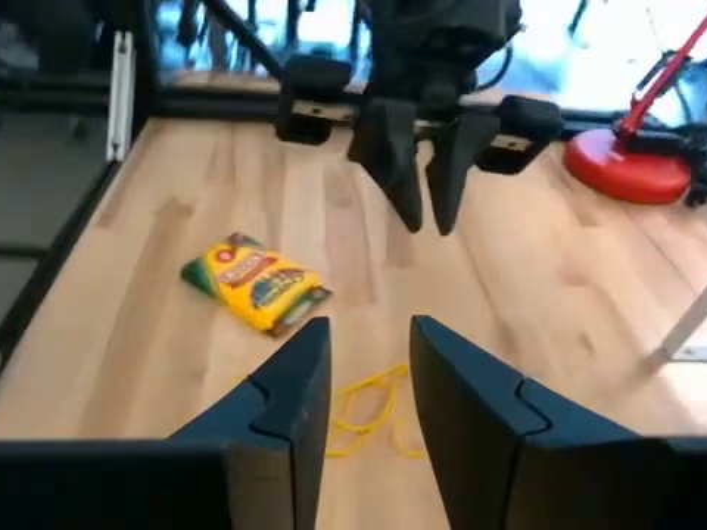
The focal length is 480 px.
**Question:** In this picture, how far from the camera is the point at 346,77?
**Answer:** 28.3 cm.

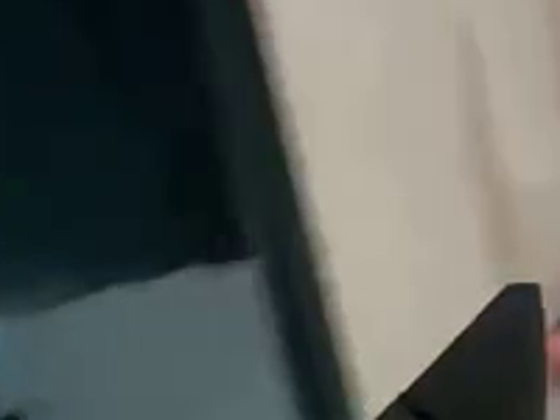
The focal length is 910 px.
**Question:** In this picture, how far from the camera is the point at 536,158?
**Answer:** 19.8 cm.

